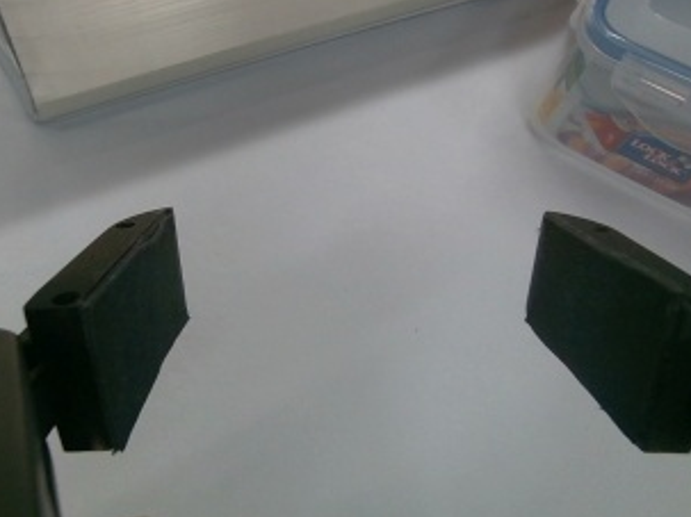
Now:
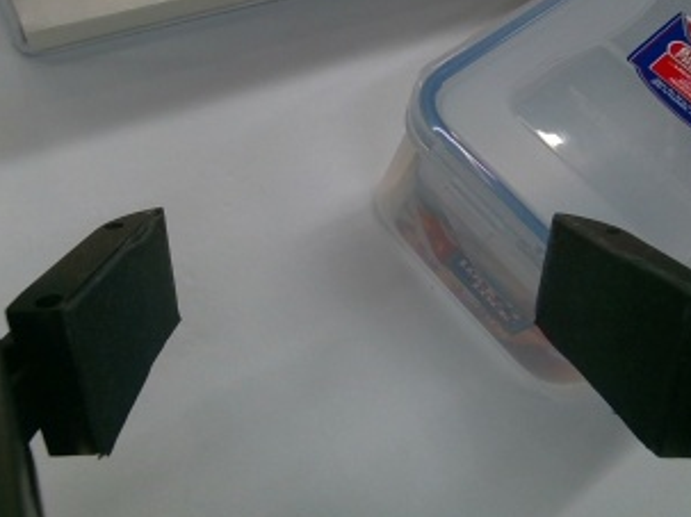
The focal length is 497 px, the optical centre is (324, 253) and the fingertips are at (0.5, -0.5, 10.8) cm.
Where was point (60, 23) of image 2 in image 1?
[68, 94]
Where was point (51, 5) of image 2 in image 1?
[61, 78]
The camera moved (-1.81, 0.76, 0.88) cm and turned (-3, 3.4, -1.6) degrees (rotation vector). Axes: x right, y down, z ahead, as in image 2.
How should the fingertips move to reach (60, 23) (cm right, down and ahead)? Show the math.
Match in image 1: (68, 94)
Lens distortion: small
Without the rotation = (68, 94) rotated by (3, -3.4, 1.6) degrees = (29, 51)
Disparity in x = 29 - 60 = -31 px
Pixels from centre = 29 - 324 = -295 px
Depth = (focal length · move right - pixels from centre · move ahead) / disparity = (497 · (-1.81) - (-295) · 0.88) / (-31) = (-899.57 - (-259.6)) / (-31) = -639.97 / (-31) = 20.6 cm
Right of the camera ≈ -11.1 cm
Down from the camera ≈ -9.6 cm
Offset = (right, down, depth) - fingertips = (-11.1, -9.6, 20.6) - (0.5, -0.5, 10.8) = (-11.6, -9.1, 9.8) cm
Between the fingers? no
